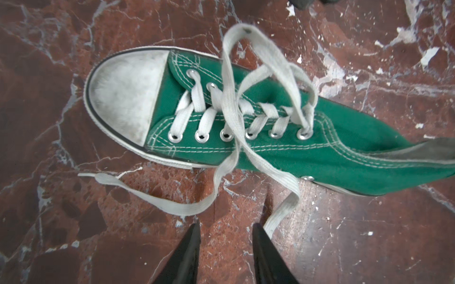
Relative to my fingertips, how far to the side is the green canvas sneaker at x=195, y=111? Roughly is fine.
left by 2 cm

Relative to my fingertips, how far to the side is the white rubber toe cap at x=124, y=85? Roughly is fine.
left by 7 cm

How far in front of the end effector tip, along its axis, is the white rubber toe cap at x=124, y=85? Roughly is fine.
5 cm

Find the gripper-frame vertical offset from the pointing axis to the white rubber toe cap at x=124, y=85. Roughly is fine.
up by 7 cm

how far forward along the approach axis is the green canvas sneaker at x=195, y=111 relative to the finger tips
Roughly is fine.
5 cm

